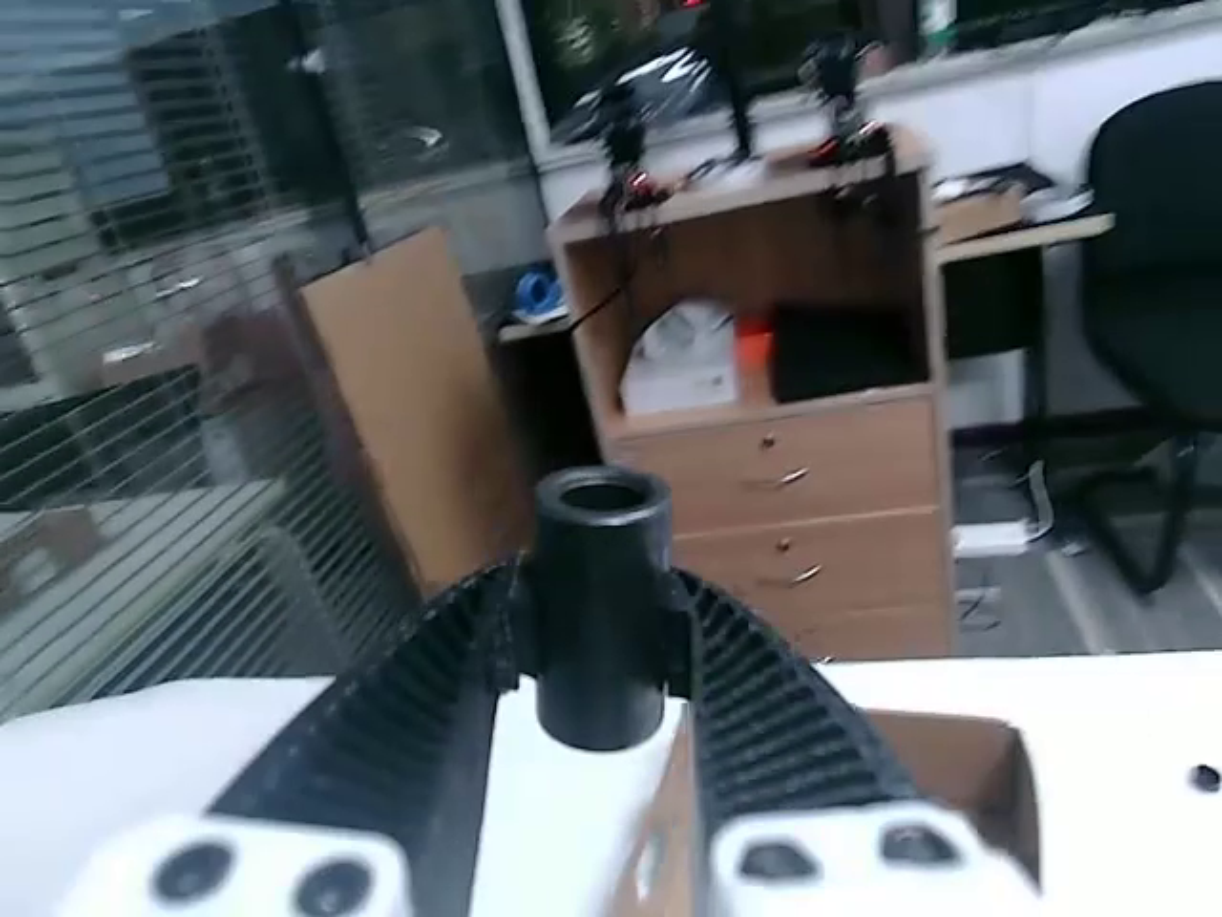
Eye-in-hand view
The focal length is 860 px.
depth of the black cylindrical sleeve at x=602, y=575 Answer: 12.9 centimeters
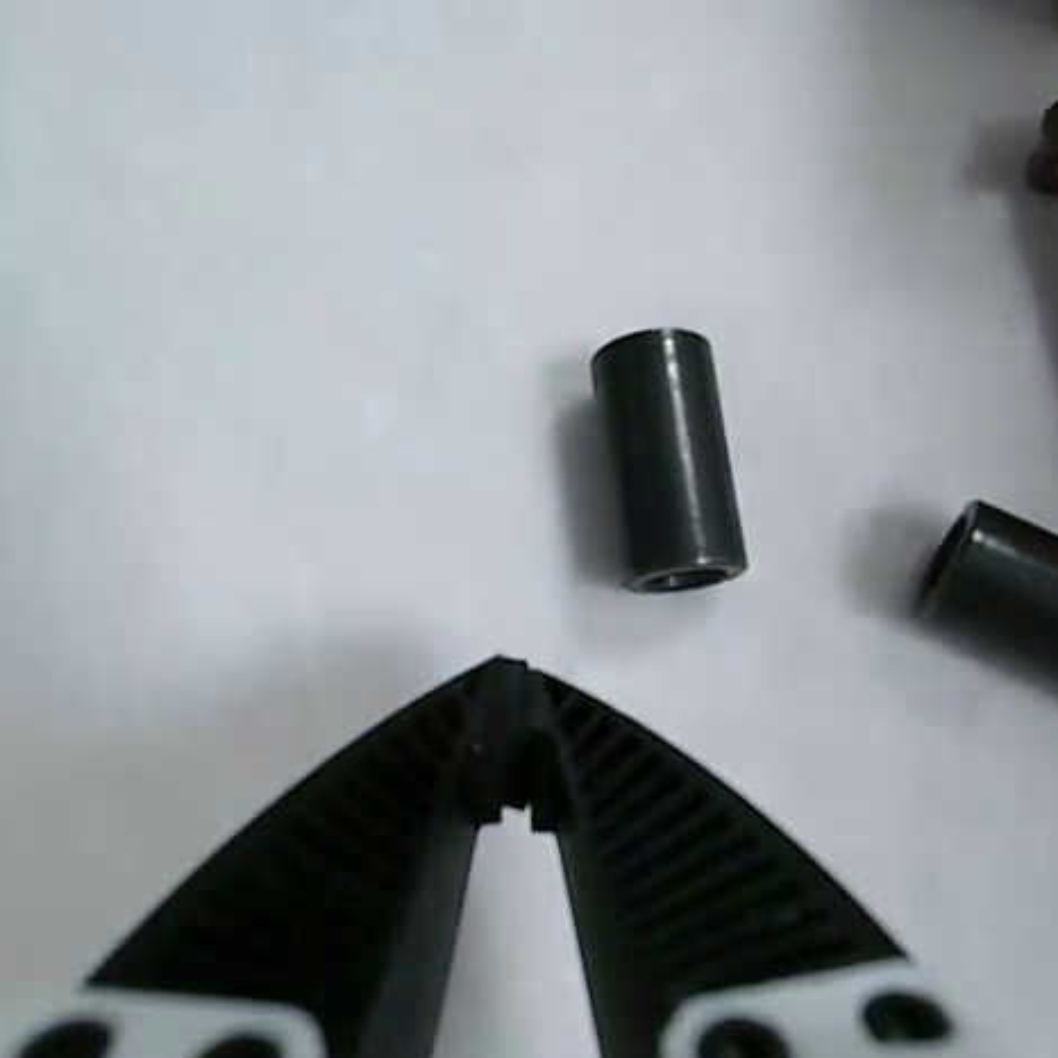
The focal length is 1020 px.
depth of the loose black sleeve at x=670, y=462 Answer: 14.9 centimeters
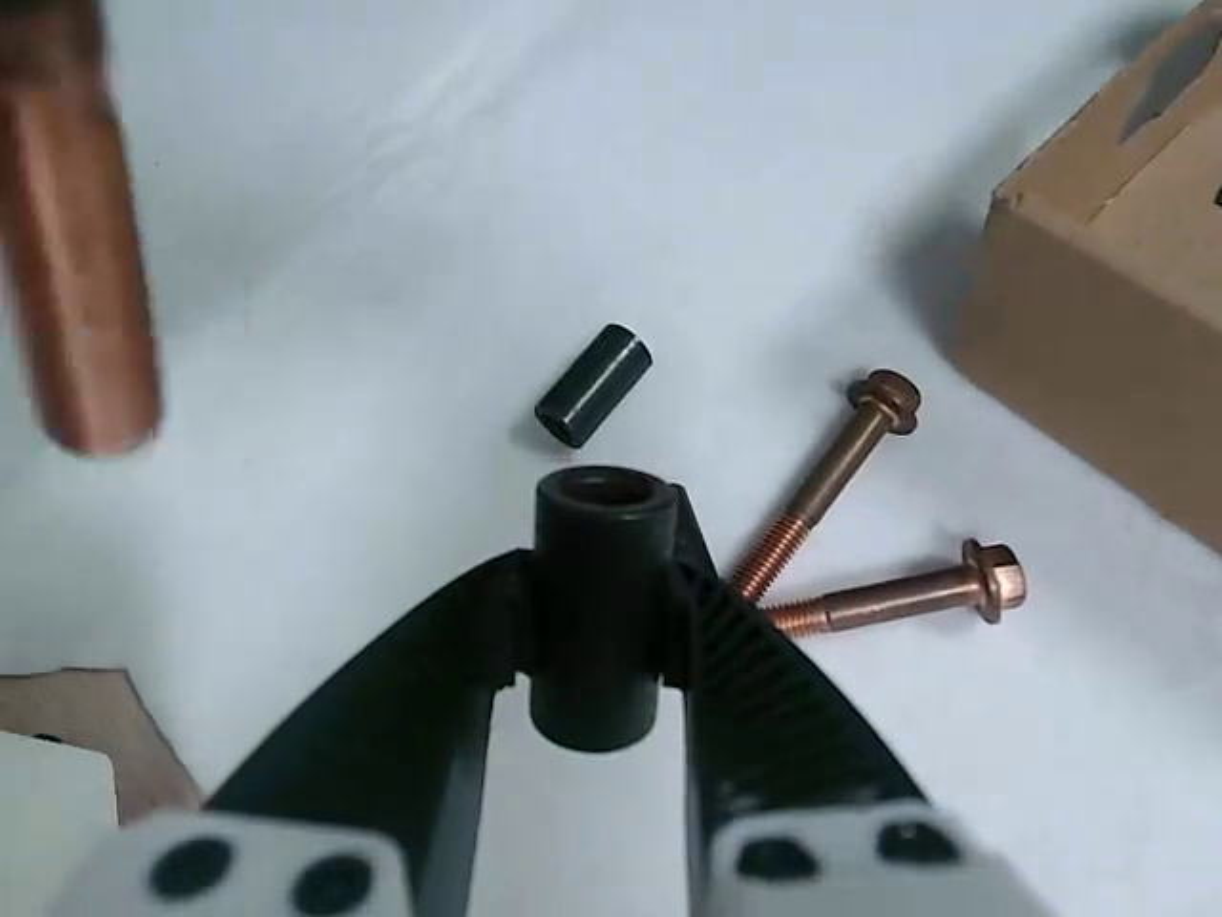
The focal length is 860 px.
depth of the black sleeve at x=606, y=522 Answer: 11.9 centimeters
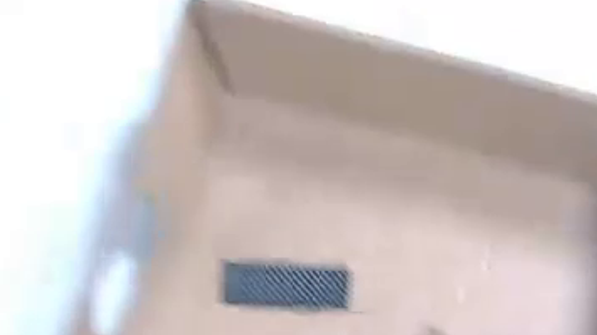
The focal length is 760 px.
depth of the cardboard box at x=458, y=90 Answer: 26.8 centimeters
